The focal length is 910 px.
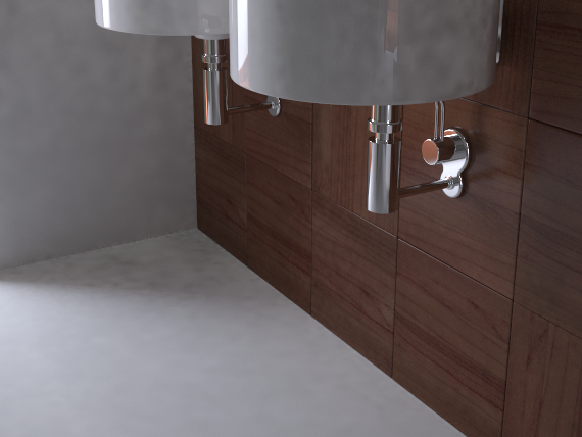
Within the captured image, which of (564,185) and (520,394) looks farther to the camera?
(520,394)

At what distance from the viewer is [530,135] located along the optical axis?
56.1 inches

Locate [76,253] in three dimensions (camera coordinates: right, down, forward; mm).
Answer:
(-591, 96, 2488)

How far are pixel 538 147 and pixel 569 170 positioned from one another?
7 cm

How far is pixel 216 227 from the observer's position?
254 centimetres

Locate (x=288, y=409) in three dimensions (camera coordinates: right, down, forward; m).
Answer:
(-0.01, 0.37, 1.81)

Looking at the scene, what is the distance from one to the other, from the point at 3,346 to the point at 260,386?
598 mm

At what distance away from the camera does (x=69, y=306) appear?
7.23 ft

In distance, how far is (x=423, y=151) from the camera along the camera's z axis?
5.16ft

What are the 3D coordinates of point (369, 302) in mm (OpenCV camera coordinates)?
(164, 176, 1929)

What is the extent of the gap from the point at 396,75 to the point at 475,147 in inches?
14.5

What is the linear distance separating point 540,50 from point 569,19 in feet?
0.24

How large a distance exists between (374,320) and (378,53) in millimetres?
838

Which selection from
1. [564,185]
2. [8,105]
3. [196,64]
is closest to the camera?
[564,185]

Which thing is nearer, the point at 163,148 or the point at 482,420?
the point at 482,420

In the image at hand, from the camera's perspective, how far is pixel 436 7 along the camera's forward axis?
3.95 feet

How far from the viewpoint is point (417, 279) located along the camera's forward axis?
5.79 feet

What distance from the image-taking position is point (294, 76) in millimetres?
1251

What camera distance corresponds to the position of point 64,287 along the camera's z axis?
2300 millimetres

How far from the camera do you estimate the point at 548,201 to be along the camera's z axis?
56.0 inches

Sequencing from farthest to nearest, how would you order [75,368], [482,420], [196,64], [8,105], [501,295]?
[196,64] → [8,105] → [75,368] → [482,420] → [501,295]

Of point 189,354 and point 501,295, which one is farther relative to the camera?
point 189,354

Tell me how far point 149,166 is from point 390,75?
140 cm
